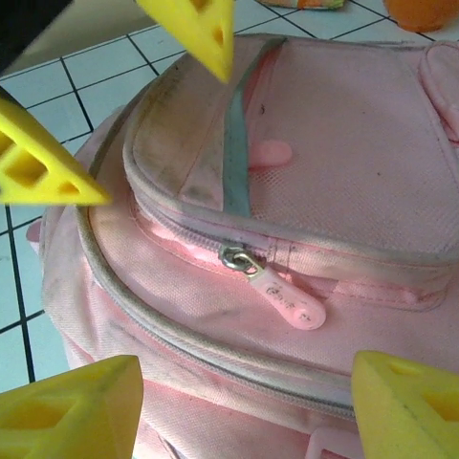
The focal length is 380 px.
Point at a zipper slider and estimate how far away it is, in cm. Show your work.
Pixel: (296, 306)
Endpoints: (220, 253), (321, 325)
Size in pixels = √((321 − 220)² + (325 − 253)²) = 124 px
Real size ≈ 4.5 cm
Depth = focal length × real size ÷ size in pixels = 380 × 4.5 ÷ 124 = 13.8 cm
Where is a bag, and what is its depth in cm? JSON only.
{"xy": [288, 229], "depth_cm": 12.8}
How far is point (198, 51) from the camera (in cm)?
14.9
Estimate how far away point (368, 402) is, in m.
0.081
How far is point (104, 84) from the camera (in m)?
0.470
